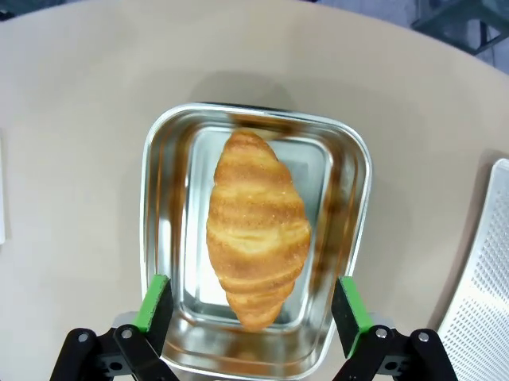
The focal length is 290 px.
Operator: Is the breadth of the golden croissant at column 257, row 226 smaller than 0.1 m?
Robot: Yes.
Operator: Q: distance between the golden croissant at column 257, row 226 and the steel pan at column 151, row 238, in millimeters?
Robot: 68 mm.
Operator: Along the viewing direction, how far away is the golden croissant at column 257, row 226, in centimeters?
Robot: 16.7 cm.
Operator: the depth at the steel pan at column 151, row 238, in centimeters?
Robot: 17.3 cm.
